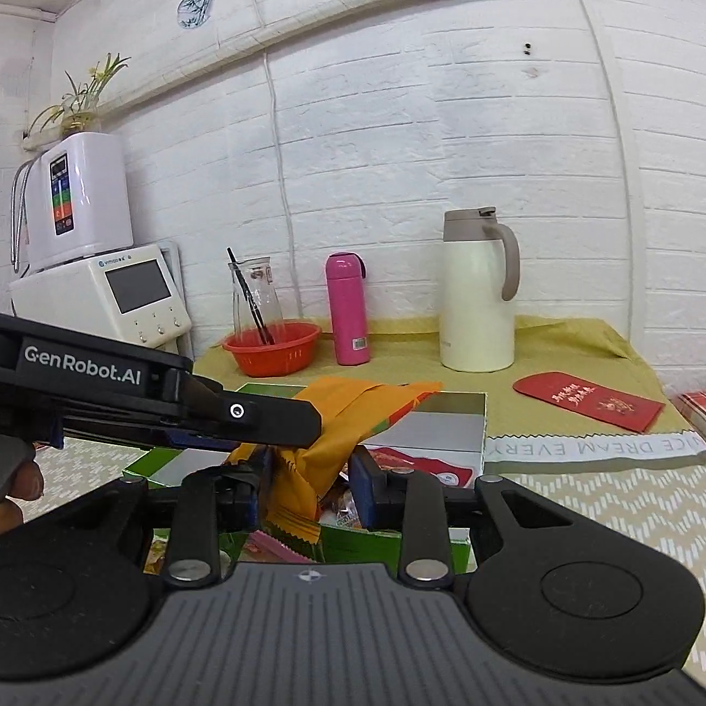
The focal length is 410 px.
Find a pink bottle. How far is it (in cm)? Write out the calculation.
Pixel: (344, 270)
Opposite edges: (344, 252), (352, 364)
Apparent span = sqrt((352 - 344)**2 + (364 - 252)**2) = 112 px
Actual span ~ 20.0 cm
Depth = focal length * actual span / apparent span = 410 * 20.0 / 112 = 73.2 cm
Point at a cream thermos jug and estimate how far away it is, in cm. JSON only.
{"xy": [479, 280], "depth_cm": 57.9}
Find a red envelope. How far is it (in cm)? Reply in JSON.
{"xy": [634, 413], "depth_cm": 38.1}
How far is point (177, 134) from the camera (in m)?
0.819
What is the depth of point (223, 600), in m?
0.050
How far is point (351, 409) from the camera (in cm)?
15.3
